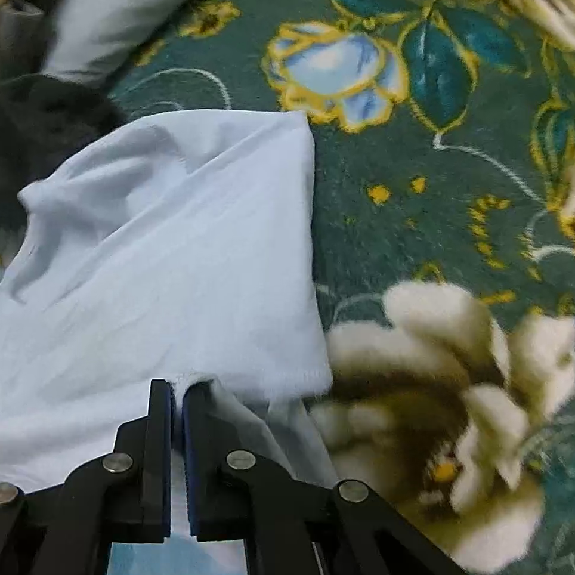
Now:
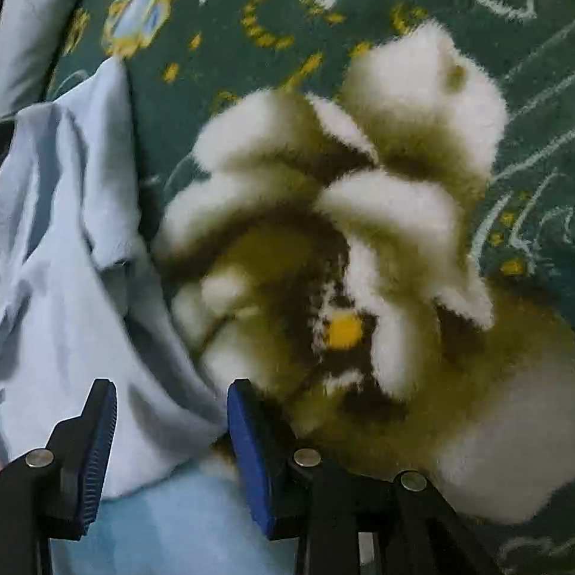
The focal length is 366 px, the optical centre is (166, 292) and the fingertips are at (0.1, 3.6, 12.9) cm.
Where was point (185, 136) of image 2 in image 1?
[377, 275]
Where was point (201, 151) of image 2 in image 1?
[391, 302]
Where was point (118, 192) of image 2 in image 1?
[306, 295]
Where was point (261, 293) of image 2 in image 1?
[401, 433]
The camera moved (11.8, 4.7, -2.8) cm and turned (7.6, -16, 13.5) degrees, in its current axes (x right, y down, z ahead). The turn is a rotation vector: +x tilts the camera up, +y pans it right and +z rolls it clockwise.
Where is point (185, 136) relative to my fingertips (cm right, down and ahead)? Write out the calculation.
Same point in image 1: (377, 275)
Lens distortion: too large to triangulate
Estimated depth ≈ 14.0 cm
Right of the camera ≈ 0.8 cm
Down from the camera ≈ -6.4 cm
Offset = (right, down, depth) − fingertips = (0.8, -6.4, 14.0) − (0.1, 3.6, 12.9) = (0.7, -10.0, 1.1) cm
Between the fingers? no
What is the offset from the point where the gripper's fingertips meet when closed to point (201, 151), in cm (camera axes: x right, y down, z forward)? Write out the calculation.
Same point in image 1: (391, 302)
Lens distortion: too large to triangulate
Estimated depth ≈ 13.3 cm
Right of the camera ≈ 1.3 cm
Down from the camera ≈ -5.4 cm
Offset = (right, down, depth) − fingertips = (1.3, -5.4, 13.3) − (0.1, 3.6, 12.9) = (1.2, -9.0, 0.4) cm
Between the fingers? no
